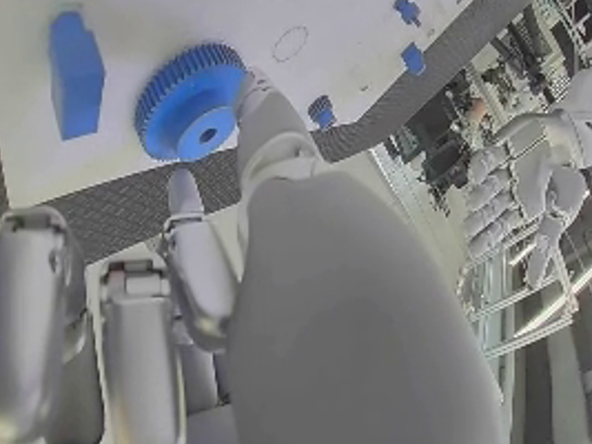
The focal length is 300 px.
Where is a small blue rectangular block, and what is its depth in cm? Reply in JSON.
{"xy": [76, 72], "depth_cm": 6.6}
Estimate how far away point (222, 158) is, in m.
0.24
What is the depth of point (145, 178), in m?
0.19
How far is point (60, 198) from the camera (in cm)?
14.4
